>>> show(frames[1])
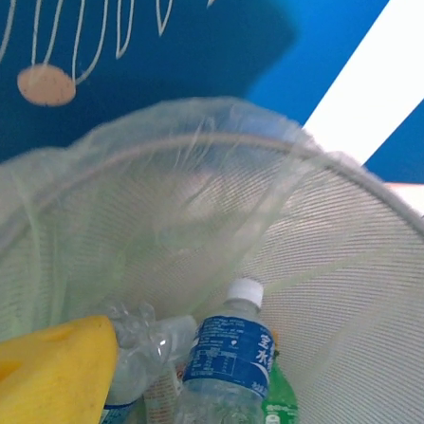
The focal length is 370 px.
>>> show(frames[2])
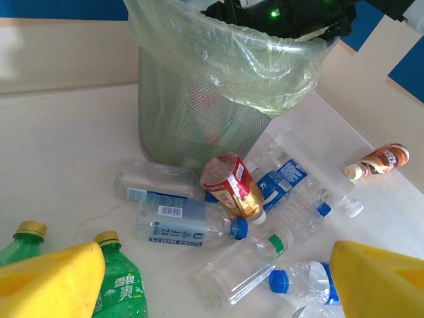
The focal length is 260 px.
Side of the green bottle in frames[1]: right.
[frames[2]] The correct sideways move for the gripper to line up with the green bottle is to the left.
